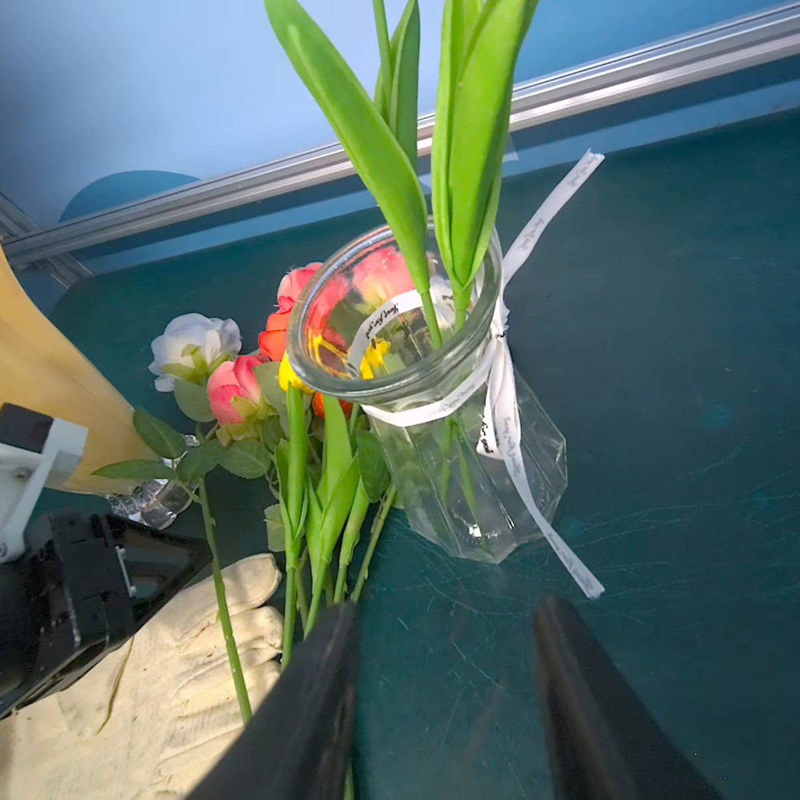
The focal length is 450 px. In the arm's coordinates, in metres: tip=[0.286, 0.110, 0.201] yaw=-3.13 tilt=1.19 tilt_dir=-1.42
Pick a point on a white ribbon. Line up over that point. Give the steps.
White ribbon: pixel (500, 423)
Going straight down, the gripper lands at: (555, 726)
Error right in the image ~ 0.005 m (measured parallel to the ground, though from here the point appears left of the landing spot)
Error up in the image ~ 0.097 m
Image right, in the arm's axes = (cos(yaw), sin(yaw)) = (cos(-3.13), sin(-3.13)) = (-1.000, -0.012)
Image up, in the arm's axes = (-sin(yaw), cos(yaw)) = (0.012, -1.000)
Move = error right * image right + error up * image up = 0.005 * (-1.000, -0.012) + 0.097 * (0.012, -1.000) = (-0.004, -0.097) m
Target = tip + move = (0.286, 0.110) + (-0.004, -0.097) = (0.282, 0.013) m
Distance to move = sqrt((-0.004)**2 + (-0.097)**2) = 0.097 m
Already lined up (within 0.02 m)? 0.097 >= 0.02, so no
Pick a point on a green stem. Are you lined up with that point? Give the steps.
Green stem: pixel (220, 587)
Going straight down, the gripper lands at: (555, 726)
Error right in the image ~ -0.218 m
Error up in the image ~ 0.075 m
Image right, in the arm's axes = (cos(yaw), sin(yaw)) = (cos(-3.13), sin(-3.13)) = (-1.000, -0.012)
Image up, in the arm's axes = (-sin(yaw), cos(yaw)) = (0.012, -1.000)
Move = error right * image right + error up * image up = -0.218 * (-1.000, -0.012) + 0.075 * (0.012, -1.000) = (0.219, -0.072) m
Target = tip + move = (0.286, 0.110) + (0.219, -0.072) = (0.505, 0.038) m
Distance to move = sqrt(0.219**2 + (-0.072)**2) = 0.231 m
Lined up (within 0.02 m)? 0.231 >= 0.02, so no
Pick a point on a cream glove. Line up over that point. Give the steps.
Cream glove: pixel (131, 735)
Going straight down, the gripper lands at: (555, 726)
Error right in the image ~ -0.279 m
Error up in the image ~ -0.002 m
Image right, in the arm's axes = (cos(yaw), sin(yaw)) = (cos(-3.13), sin(-3.13)) = (-1.000, -0.012)
Image up, in the arm's axes = (-sin(yaw), cos(yaw)) = (0.012, -1.000)
Move = error right * image right + error up * image up = -0.279 * (-1.000, -0.012) + (-0.002) * (0.012, -1.000) = (0.279, 0.005) m
Target = tip + move = (0.286, 0.110) + (0.279, 0.005) = (0.565, 0.115) m
Distance to move = sqrt(0.279**2 + 0.005**2) = 0.279 m
Already lined up (within 0.02 m)? 0.279 >= 0.02, so no
